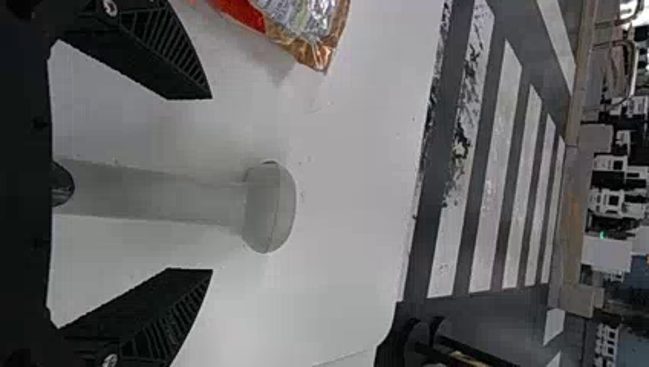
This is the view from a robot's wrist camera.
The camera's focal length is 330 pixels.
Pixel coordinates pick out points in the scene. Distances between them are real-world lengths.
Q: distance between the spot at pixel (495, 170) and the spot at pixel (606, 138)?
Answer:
approximately 152.7 in
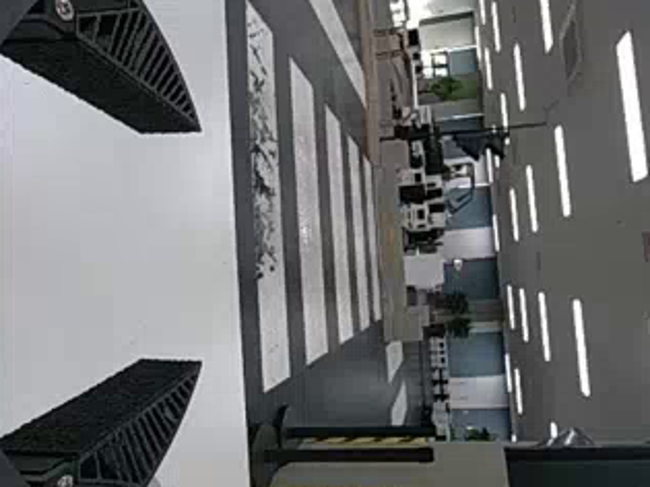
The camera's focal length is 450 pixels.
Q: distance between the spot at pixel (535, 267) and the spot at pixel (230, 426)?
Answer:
approximately 345.9 in
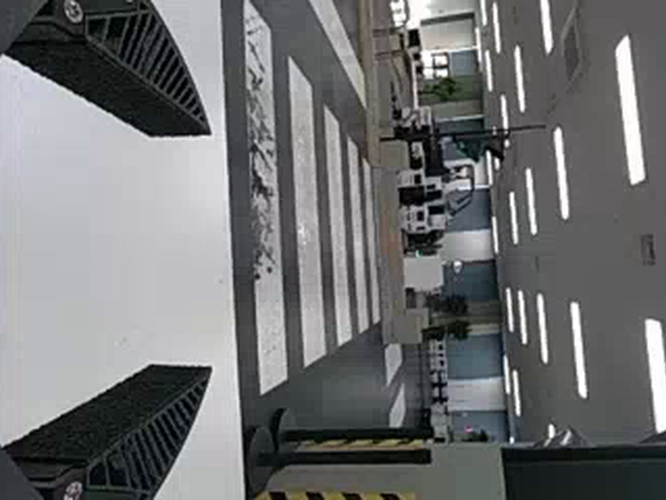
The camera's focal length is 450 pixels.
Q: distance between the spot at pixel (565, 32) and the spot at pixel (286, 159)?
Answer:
approximately 166.6 in
